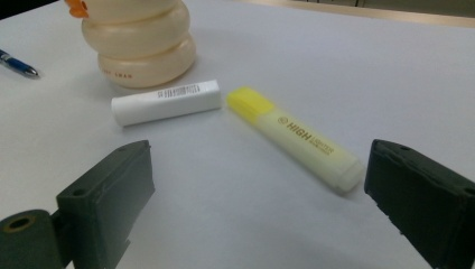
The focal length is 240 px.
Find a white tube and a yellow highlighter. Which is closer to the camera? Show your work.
White tube: at (165, 101), depth ~ 19.7 cm
Yellow highlighter: at (299, 137), depth ~ 16.6 cm
Comparison: 16.6 < 19.7
Answer: yellow highlighter
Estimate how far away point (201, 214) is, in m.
0.145
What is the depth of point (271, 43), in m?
0.299
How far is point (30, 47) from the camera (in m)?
0.345
